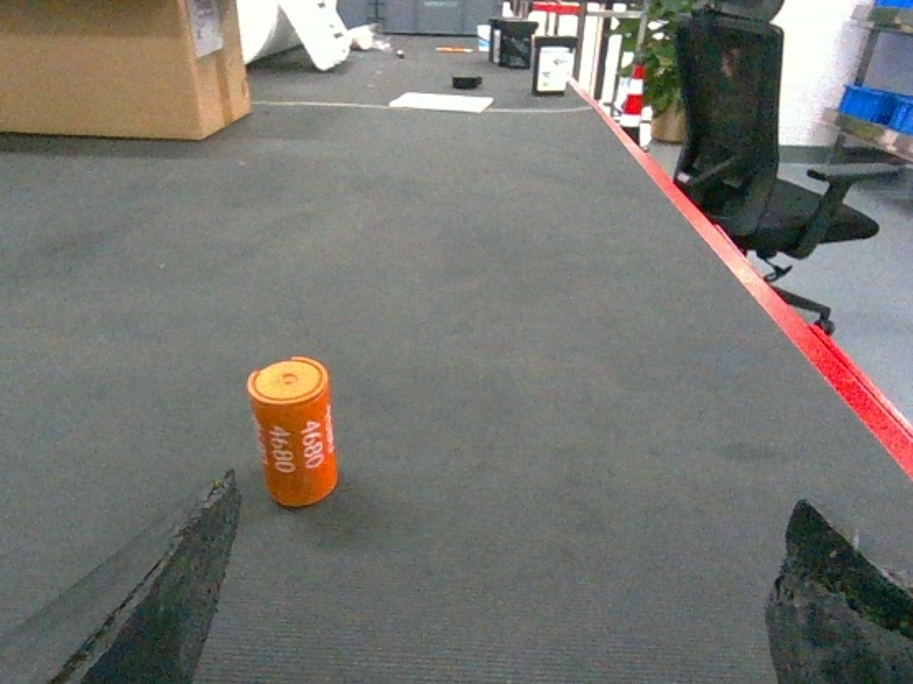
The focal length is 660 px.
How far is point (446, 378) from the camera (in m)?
0.528
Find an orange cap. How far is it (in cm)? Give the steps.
Position in the image: (291, 431)
Opposite edges: (284, 360), (311, 504)
Size in the image = sqrt((311 - 284)^2 + (504 - 360)^2) = 147 px
Physical size ≈ 8.9 cm
Depth = focal length * physical size / size in the image = 660 * 8.9 / 147 = 40.0 cm
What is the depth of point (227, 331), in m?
0.587
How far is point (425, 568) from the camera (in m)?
0.365
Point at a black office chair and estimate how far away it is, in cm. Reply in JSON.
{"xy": [754, 124], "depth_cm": 176.8}
